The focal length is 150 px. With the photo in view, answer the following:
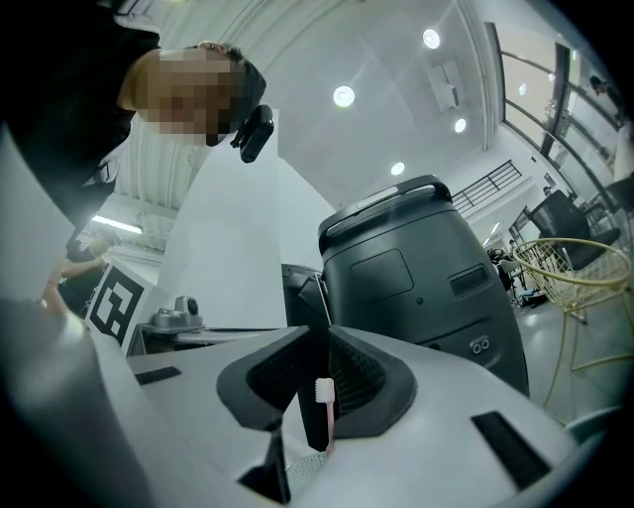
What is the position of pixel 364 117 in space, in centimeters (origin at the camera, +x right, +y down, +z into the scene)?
(119.3, -351.4, 300.4)

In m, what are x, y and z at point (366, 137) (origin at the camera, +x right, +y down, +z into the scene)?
(1.351, -3.256, 3.493)

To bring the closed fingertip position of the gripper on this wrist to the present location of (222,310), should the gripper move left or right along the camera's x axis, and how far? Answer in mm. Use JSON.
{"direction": "left", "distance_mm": 153}

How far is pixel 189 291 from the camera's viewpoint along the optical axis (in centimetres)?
19.2

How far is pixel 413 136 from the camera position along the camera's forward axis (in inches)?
134.92

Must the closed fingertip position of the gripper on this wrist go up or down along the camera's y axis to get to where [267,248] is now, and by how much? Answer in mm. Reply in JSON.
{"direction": "up", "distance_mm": 64}

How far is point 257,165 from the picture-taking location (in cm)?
45.9

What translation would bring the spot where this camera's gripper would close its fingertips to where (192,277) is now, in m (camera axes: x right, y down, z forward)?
(-0.199, -0.014, 0.097)

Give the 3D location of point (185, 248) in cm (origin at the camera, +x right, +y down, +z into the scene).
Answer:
(-23.0, -0.8, 21.1)

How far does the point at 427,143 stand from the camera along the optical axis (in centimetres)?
356.6

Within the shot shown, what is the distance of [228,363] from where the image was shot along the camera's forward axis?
0.051 meters

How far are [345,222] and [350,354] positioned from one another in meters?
0.416

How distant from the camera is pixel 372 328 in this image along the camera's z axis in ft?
1.163

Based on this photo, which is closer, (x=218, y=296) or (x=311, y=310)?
(x=218, y=296)

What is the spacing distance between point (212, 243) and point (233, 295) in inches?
4.19

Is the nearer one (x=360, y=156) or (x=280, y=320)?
(x=280, y=320)

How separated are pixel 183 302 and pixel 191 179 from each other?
7.706 ft

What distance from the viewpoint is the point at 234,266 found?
266 mm

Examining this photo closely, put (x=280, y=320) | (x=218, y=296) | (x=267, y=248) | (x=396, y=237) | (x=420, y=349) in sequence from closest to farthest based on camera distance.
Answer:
(x=420, y=349)
(x=218, y=296)
(x=280, y=320)
(x=267, y=248)
(x=396, y=237)

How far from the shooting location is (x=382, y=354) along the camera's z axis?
0.064 metres

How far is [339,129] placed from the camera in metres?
3.229

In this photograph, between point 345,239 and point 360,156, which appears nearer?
point 345,239

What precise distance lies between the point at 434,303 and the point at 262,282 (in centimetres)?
40.2

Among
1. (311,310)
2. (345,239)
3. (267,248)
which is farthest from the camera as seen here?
(311,310)

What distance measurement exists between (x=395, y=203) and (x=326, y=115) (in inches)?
158.72

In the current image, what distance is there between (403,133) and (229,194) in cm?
533.3

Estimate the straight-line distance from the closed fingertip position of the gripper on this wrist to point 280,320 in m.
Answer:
0.210
